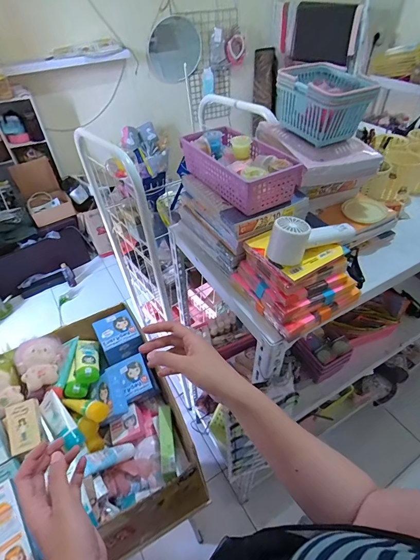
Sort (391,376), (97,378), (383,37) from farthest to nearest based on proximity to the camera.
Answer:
(383,37) → (391,376) → (97,378)

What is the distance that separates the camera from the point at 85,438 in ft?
1.95

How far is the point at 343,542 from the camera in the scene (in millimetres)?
261

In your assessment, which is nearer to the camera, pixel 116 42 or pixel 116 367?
pixel 116 367

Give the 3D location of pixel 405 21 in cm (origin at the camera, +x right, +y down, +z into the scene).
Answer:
(103.5, -137.1, 167.4)

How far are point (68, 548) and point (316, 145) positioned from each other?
678 millimetres

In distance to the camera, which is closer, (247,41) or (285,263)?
(285,263)

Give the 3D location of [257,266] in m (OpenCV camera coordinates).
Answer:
(0.081, -0.022, 0.536)

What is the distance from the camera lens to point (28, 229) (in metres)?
1.97

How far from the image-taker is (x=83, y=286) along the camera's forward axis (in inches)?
85.60

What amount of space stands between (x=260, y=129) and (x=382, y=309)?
63.4 centimetres

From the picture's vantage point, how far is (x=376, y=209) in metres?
0.63

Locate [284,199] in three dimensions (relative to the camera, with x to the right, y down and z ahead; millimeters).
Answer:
(130, -140, 551)

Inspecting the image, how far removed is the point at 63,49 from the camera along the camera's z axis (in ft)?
6.17

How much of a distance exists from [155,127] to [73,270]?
4.018 ft

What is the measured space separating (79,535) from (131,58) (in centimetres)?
244.0

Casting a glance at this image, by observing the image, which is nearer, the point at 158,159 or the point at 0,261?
the point at 0,261

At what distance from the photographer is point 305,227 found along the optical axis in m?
0.47

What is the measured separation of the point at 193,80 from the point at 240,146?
205.8 centimetres

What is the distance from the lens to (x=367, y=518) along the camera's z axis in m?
0.33

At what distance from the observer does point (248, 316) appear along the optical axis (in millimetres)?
551

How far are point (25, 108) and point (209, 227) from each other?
190.9cm

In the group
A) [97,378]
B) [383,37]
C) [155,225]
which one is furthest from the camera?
[383,37]
